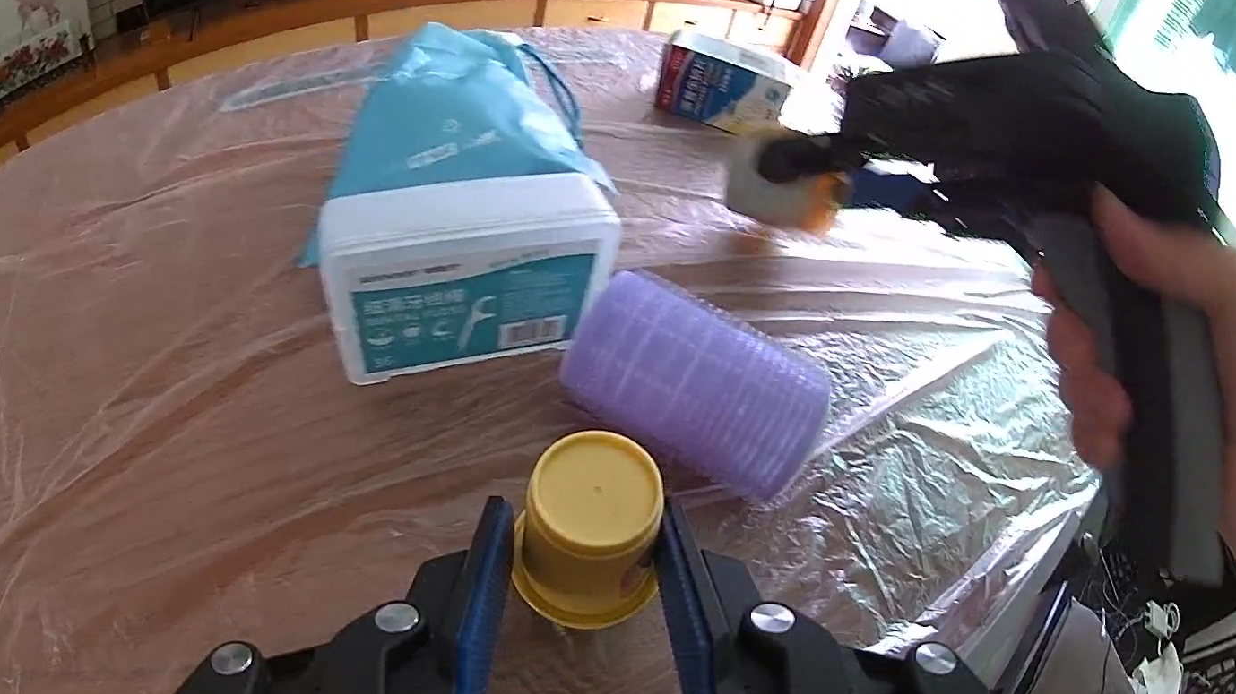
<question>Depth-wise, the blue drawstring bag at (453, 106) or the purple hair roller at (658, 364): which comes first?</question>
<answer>purple hair roller</answer>
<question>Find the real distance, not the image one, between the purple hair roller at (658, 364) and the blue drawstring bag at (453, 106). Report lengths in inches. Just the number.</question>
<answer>4.6</answer>
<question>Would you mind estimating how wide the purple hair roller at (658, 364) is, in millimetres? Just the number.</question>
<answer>40</answer>
